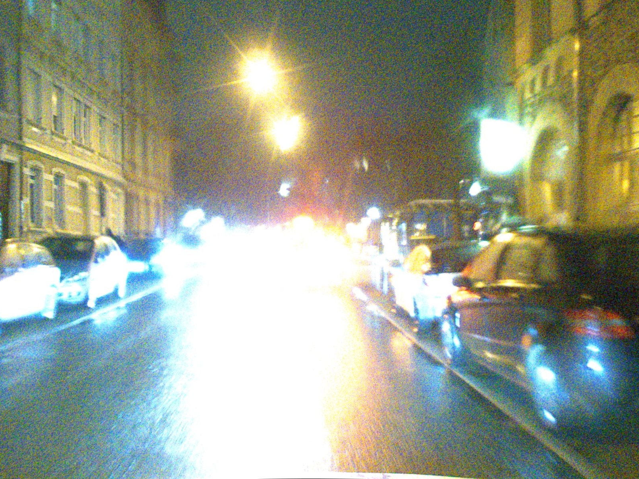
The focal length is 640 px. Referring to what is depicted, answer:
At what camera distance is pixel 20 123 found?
844 inches

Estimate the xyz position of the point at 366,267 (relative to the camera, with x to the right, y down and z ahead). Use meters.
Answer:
(1.52, 0.86, 21.18)

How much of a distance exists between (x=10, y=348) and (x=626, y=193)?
11.1 m

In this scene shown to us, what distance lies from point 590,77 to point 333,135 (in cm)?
5003

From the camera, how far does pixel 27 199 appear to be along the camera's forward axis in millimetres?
21965

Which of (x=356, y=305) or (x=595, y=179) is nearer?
(x=595, y=179)

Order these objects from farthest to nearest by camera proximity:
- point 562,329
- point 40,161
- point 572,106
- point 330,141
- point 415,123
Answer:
point 330,141
point 415,123
point 40,161
point 572,106
point 562,329

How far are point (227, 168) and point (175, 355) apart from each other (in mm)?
54487

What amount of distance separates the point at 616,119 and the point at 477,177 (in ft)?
15.0

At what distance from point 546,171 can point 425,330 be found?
7.65 metres

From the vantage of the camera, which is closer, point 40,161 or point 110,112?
point 40,161

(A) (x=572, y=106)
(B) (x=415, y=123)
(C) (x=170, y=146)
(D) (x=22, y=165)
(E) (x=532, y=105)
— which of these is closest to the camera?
(A) (x=572, y=106)

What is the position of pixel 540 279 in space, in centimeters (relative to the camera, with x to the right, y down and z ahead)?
(168, 29, 494)

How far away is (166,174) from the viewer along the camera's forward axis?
46.1 meters

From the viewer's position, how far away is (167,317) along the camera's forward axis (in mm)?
12016

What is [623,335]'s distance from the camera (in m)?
4.65

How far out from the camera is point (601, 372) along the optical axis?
4.63 meters

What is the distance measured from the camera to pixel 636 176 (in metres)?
12.7

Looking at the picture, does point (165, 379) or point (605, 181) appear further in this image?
point (605, 181)

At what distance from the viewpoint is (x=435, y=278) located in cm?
974

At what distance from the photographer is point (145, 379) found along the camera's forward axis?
6882 millimetres

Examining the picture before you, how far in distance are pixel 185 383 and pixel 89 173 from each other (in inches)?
948

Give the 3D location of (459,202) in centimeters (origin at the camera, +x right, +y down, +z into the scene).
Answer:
(699, -178, 3220)
